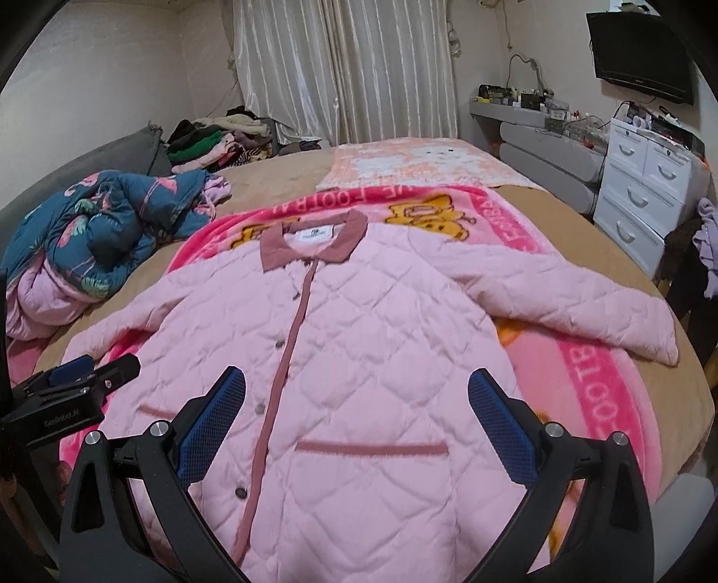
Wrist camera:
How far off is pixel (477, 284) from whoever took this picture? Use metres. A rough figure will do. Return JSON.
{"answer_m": 0.35}
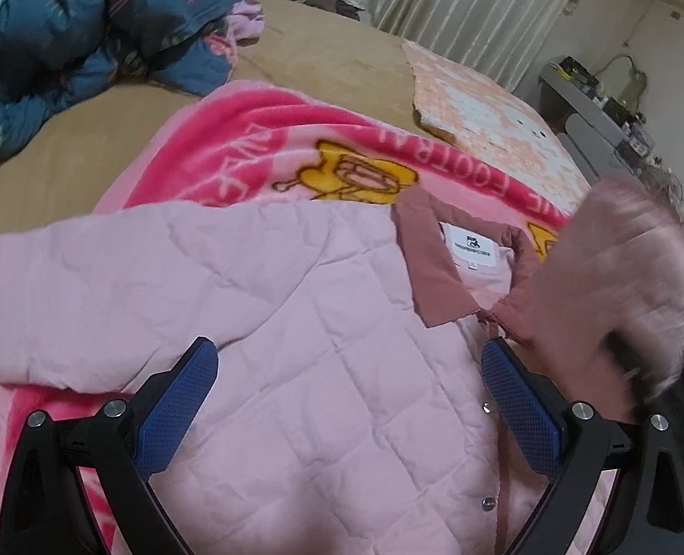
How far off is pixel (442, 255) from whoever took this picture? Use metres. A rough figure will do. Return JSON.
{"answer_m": 0.34}
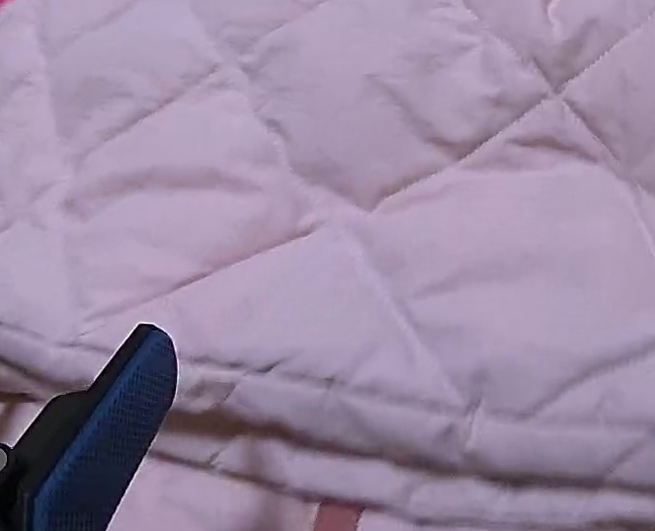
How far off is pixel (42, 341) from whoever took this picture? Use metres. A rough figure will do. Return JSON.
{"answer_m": 0.16}
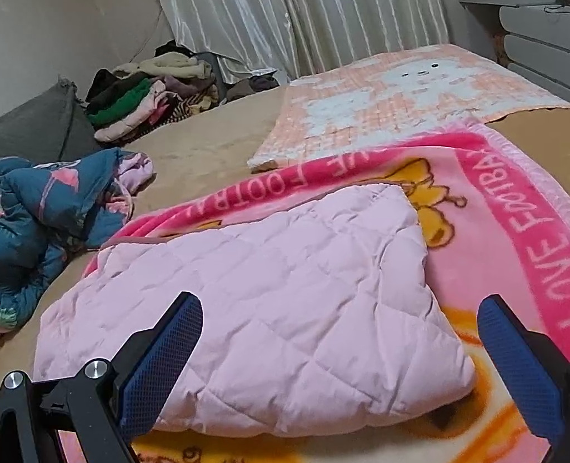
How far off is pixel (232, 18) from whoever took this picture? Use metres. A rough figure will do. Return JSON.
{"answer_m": 2.26}
